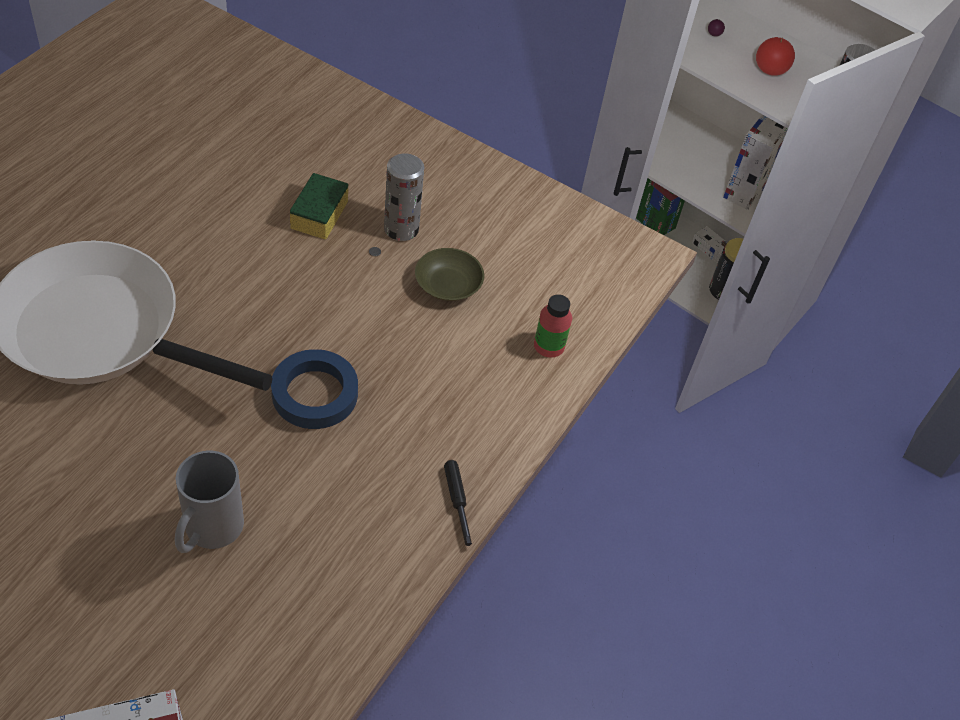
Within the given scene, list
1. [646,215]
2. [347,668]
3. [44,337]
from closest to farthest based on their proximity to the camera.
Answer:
[347,668] → [44,337] → [646,215]

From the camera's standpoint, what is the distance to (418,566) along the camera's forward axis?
142.0cm

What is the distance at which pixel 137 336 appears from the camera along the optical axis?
5.198ft

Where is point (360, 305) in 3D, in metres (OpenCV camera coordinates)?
(-0.170, -0.078, 1.663)

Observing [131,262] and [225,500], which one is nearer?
[225,500]

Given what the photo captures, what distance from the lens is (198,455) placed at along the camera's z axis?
1.362m

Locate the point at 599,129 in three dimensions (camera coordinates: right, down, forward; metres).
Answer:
(0.261, -0.502, 2.543)

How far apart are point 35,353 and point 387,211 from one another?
0.526m

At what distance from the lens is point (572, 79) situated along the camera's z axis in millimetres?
3227

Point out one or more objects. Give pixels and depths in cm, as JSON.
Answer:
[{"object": "bottle", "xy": [553, 327], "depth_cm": 158.9}, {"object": "pan", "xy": [96, 316], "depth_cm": 159.8}]

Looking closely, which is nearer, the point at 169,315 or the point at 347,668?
the point at 347,668

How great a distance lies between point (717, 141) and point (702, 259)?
31.4 cm

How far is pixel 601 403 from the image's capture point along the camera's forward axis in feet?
8.377

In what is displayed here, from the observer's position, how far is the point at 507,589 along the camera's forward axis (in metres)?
2.256

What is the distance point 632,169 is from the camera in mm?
2369

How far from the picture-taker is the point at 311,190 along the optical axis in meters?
1.739

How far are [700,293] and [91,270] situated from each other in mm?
1559

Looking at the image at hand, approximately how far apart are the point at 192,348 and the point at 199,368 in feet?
0.267
